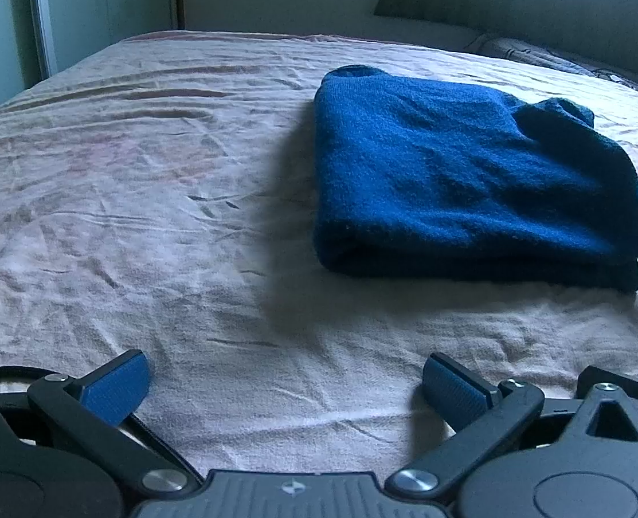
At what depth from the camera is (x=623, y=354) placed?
0.15 m

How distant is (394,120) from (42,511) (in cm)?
24.4

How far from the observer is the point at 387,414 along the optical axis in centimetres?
13.1

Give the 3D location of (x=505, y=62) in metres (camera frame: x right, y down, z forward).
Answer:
(0.339, -0.348, 0.651)

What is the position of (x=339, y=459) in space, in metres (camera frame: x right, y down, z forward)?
(0.007, 0.060, 0.118)

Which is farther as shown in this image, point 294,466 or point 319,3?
point 319,3

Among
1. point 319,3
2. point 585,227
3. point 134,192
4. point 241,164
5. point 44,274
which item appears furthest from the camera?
point 319,3

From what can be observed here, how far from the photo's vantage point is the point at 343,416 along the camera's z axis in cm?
13.0

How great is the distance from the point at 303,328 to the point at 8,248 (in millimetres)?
160

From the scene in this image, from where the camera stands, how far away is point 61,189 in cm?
22.7

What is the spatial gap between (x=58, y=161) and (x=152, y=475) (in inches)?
10.82

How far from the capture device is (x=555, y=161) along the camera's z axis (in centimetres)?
21.7

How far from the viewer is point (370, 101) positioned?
0.25m

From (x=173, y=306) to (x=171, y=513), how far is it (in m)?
0.12

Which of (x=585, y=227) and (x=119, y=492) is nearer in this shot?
(x=119, y=492)

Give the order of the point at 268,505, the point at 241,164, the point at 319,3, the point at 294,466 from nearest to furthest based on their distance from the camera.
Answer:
the point at 268,505
the point at 294,466
the point at 241,164
the point at 319,3

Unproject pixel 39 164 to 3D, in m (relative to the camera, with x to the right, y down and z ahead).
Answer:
(-0.200, -0.068, 0.253)

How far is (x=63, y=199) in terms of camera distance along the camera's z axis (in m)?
0.22

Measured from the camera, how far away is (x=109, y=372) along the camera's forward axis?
10.3 cm

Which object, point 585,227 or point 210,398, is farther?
point 585,227

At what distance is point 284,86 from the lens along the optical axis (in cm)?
40.0

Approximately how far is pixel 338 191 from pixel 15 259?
0.16m

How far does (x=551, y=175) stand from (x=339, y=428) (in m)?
0.18
